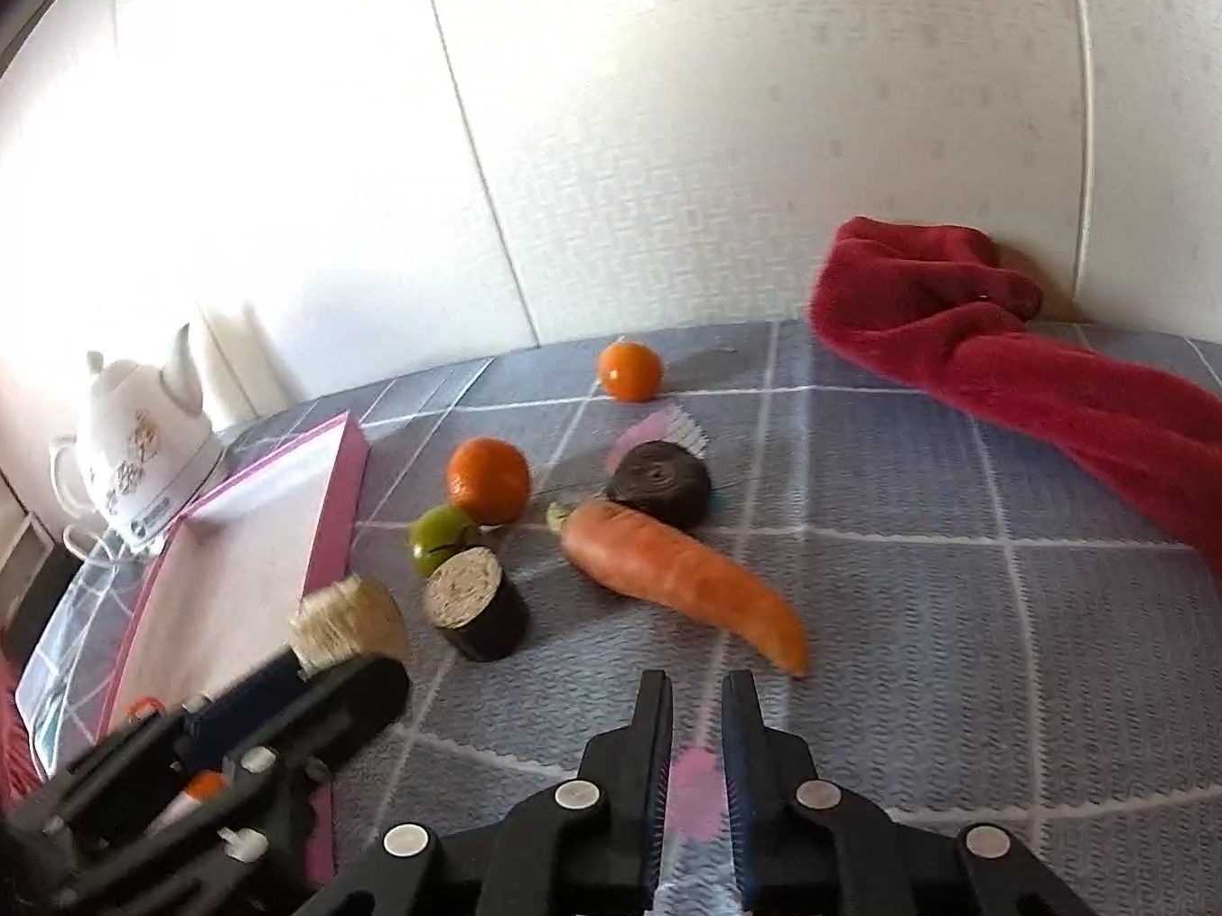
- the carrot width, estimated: 0.023m.
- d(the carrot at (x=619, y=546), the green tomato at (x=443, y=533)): 0.079m.
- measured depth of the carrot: 0.190m.
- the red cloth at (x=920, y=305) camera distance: 0.227m.
